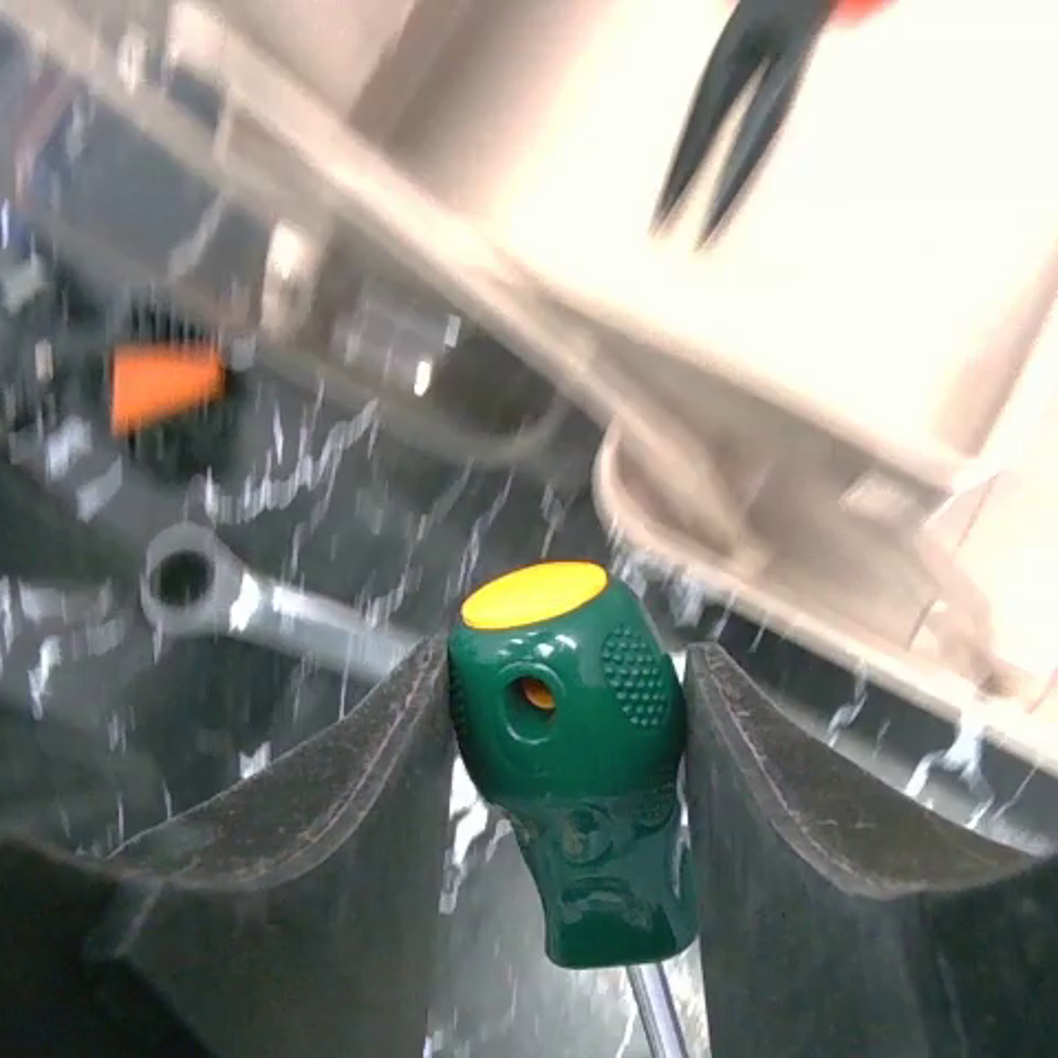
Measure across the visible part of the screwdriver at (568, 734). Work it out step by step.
Actual span ≈ 6.1 cm
Opposite edges: (557, 562), (584, 966)
Span in the image = √((584 - 557)² + (966 - 562)²) = 405 px
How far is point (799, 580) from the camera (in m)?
0.23
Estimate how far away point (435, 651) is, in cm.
13.5
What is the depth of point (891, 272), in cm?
20.2
